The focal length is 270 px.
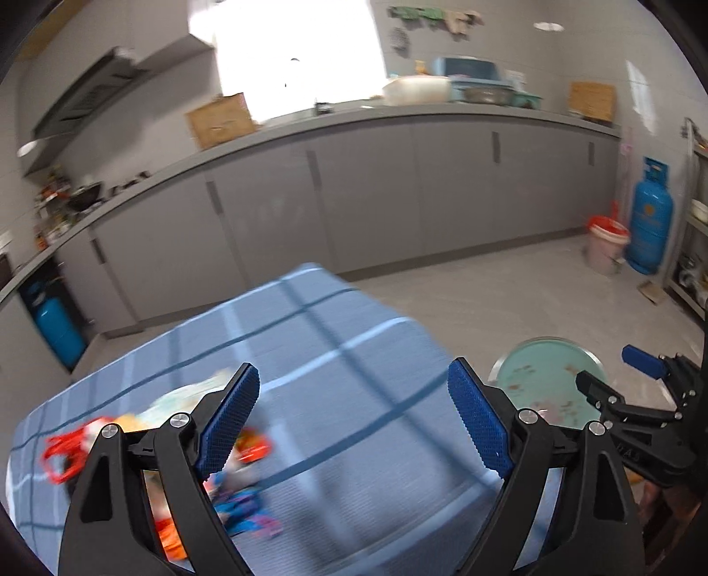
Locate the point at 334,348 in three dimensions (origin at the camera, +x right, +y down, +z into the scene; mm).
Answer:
(-20, 68, 315)

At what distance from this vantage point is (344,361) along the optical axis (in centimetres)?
29.7

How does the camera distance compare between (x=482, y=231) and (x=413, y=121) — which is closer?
(x=413, y=121)

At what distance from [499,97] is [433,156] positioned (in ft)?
1.73

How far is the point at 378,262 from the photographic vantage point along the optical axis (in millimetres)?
1269

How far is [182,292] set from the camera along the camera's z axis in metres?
1.21

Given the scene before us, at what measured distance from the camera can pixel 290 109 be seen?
130.0cm

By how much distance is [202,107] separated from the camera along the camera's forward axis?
3.374 ft

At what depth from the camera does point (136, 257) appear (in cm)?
105.8

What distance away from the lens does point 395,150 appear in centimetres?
98.9

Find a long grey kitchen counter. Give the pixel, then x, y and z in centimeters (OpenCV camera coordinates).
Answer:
[398, 124], at (18.7, -65.8, 92.8)

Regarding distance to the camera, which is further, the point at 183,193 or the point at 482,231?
the point at 482,231

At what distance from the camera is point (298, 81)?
3.910 feet

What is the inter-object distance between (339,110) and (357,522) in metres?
1.65

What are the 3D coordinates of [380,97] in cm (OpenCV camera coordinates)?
(17.0, -112.5, 129.8)

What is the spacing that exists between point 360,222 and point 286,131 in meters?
0.49

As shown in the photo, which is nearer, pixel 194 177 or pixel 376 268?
pixel 194 177

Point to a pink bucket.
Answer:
(606, 246)

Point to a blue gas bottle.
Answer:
(653, 221)

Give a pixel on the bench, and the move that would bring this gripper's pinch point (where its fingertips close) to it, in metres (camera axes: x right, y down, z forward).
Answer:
(354, 354), offset (0.004, 0.037, 0.172)

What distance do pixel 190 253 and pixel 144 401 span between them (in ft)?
3.31

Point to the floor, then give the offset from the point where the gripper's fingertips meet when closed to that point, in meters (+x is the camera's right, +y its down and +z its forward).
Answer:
(508, 301), offset (0.663, 0.011, 0.887)
